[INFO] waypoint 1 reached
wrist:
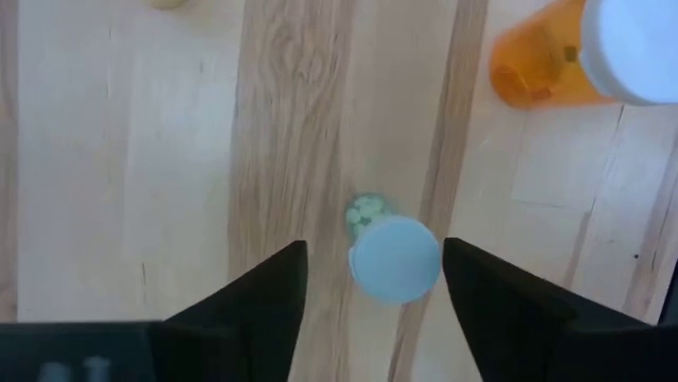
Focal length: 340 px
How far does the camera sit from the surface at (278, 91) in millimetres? I'd estimate 146 mm.
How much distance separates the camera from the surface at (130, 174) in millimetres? About 146 mm from the camera.
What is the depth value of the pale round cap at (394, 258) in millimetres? 94 mm from the camera.
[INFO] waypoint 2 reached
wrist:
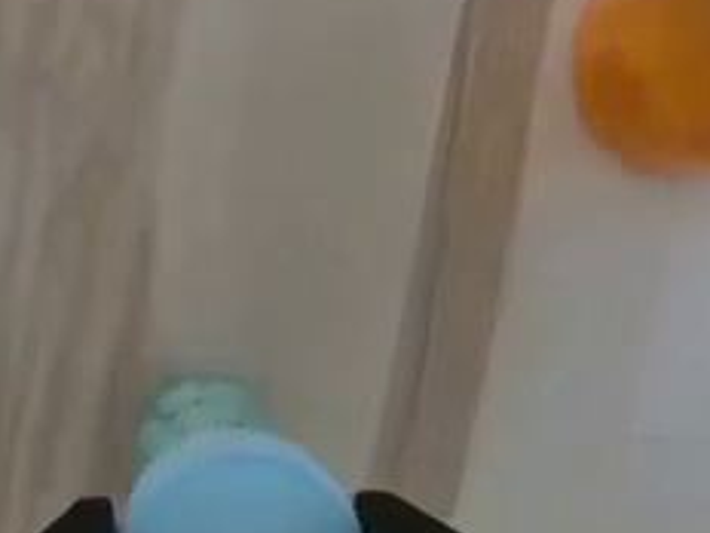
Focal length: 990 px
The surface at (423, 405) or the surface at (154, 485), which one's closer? The closer one is the surface at (154, 485).
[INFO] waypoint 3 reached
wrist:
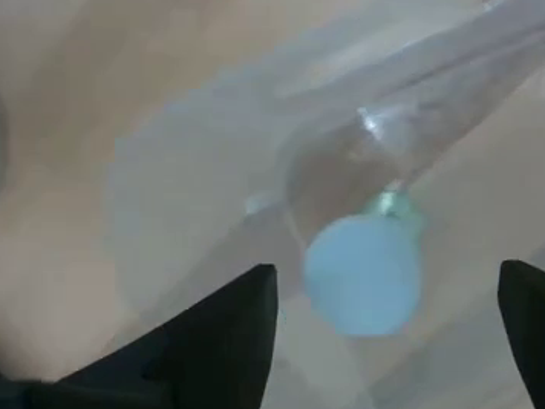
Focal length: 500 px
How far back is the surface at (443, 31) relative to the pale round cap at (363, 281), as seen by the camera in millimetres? 47 mm behind.
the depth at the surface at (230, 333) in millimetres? Maybe 78 mm.
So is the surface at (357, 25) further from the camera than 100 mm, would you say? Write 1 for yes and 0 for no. 1
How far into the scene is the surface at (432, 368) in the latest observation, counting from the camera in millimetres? Approximately 171 mm.
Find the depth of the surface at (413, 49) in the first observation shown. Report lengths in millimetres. I'd say 147 mm.
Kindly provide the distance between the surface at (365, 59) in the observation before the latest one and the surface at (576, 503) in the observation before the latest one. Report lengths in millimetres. I get 83 mm.
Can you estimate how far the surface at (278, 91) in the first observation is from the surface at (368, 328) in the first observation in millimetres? About 119 mm.
